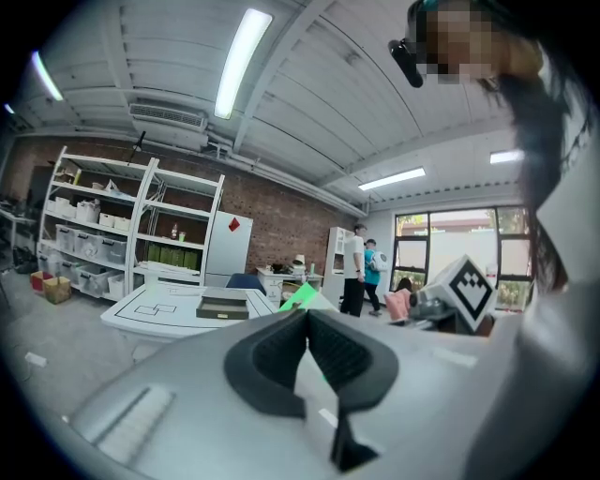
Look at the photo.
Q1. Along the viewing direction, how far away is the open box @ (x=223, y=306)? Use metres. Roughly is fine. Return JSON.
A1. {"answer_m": 0.6}

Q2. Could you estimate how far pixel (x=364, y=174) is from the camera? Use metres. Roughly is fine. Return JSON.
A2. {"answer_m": 2.7}

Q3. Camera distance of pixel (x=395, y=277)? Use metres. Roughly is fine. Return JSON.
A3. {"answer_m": 3.5}

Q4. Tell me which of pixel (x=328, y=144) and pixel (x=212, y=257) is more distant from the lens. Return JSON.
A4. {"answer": "pixel (x=328, y=144)"}

